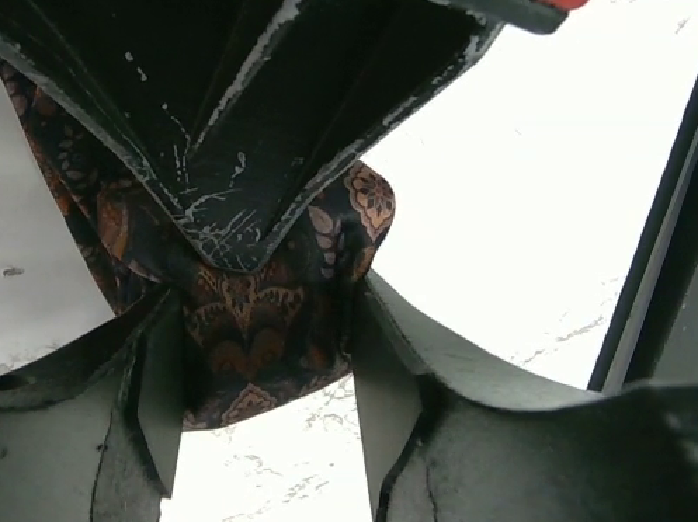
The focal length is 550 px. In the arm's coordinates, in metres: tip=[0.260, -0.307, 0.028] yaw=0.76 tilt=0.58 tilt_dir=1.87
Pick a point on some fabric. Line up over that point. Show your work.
Fabric: pixel (264, 344)
Going straight down, the gripper lands at: (269, 275)
Error right in the image ~ -0.008 m
Error up in the image ~ -0.003 m
Image right, in the arm's axes = (cos(yaw), sin(yaw)) = (cos(0.76), sin(0.76)) = (0.725, 0.689)
Image up, in the arm's axes = (-sin(yaw), cos(yaw)) = (-0.689, 0.725)
Move = error right * image right + error up * image up = -0.008 * (0.725, 0.689) + (-0.003) * (-0.689, 0.725) = (-0.004, -0.008) m
Target = tip + move = (0.260, -0.307) + (-0.004, -0.008) = (0.256, -0.315) m
Distance to move = sqrt((-0.004)**2 + (-0.008)**2) = 0.009 m
Lined up before the move (within 0.02 m)? 0.009 < 0.02, so yes
